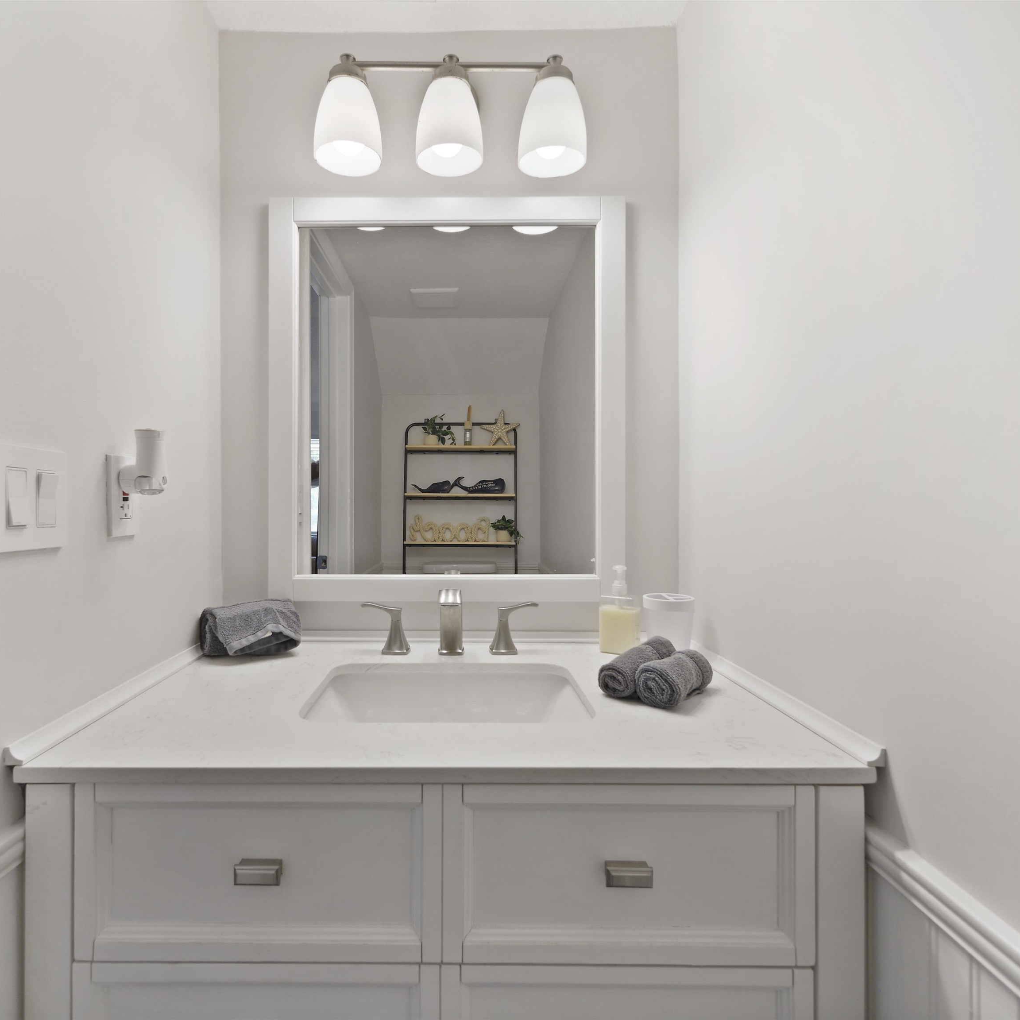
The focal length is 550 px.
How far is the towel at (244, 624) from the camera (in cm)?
109.6
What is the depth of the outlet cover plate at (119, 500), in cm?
81.1
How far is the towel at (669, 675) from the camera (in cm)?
81.4
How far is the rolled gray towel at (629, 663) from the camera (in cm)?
87.3
